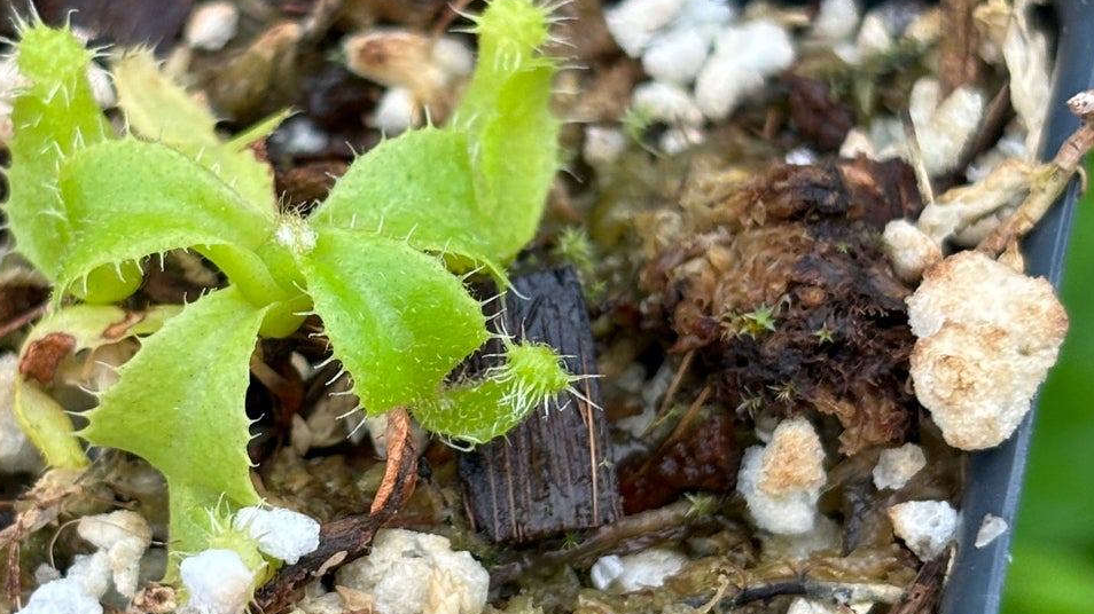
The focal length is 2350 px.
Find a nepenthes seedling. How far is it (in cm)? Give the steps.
Position in the image: (279, 260)
Endpoints: (55, 294), (537, 220)
Apparent size = √((537 − 55)² + (294 − 220)²) = 488 px
True size ≈ 2.1 cm
Depth = focal length × true size ÷ apparent size = 2350 × 2.1 ÷ 488 = 10.1 cm
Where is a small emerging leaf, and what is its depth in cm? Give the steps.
Position in the image: (189, 409)
Endpoints: (176, 551), (205, 293)
Apparent size = √((205 − 176)² + (551 − 293)²) = 260 px
True size ≈ 1.1 cm
Depth = focal length × true size ÷ apparent size = 2350 × 1.1 ÷ 260 = 9.9 cm
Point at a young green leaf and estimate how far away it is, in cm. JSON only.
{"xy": [510, 119], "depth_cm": 10.8}
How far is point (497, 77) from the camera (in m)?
0.108
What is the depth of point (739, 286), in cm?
10.5
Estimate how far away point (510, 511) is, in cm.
10.4
